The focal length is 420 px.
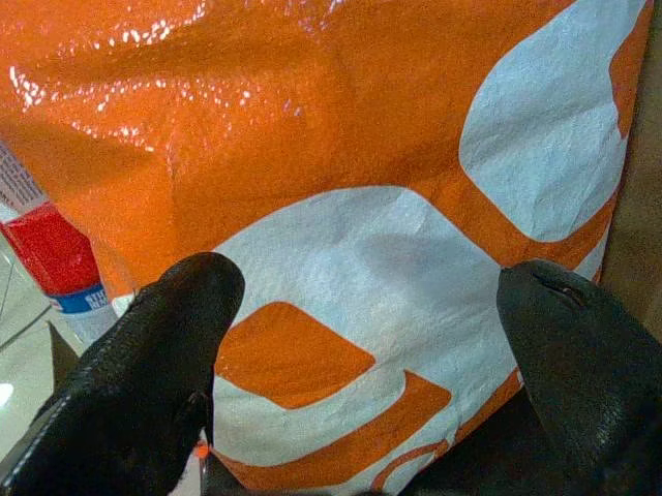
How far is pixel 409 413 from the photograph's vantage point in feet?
0.756

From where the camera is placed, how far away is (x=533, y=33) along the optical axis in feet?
0.485

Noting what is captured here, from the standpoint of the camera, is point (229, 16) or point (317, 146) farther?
point (317, 146)

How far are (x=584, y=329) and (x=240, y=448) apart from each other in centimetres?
19.5

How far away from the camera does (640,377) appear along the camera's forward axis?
0.062 metres

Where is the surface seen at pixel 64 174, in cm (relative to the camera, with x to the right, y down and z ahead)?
(-9.7, -2.6, 14.9)

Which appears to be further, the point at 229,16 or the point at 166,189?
the point at 166,189

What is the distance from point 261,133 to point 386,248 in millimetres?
72

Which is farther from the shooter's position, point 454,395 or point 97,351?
point 454,395

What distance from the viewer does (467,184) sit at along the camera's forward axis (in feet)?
0.584

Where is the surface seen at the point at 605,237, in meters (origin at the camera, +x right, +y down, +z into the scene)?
(0.165, -0.007, 0.258)

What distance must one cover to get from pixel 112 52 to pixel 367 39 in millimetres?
76

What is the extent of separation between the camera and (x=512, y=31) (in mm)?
145

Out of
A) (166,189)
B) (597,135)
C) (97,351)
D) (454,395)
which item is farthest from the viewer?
(454,395)

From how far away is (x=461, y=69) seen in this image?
0.148 m

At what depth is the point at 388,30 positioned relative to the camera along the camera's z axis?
13.2cm

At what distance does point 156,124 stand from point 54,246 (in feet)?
0.505

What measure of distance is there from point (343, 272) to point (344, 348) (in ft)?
0.128

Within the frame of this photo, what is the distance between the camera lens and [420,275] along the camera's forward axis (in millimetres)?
188

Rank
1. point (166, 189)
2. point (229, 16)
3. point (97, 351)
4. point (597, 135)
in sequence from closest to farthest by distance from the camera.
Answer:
point (97, 351) < point (229, 16) < point (166, 189) < point (597, 135)

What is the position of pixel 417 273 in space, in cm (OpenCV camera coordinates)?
(3.6, 1.1, 18.7)

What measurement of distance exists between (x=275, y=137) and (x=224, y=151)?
0.056 ft

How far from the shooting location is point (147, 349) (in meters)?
0.064
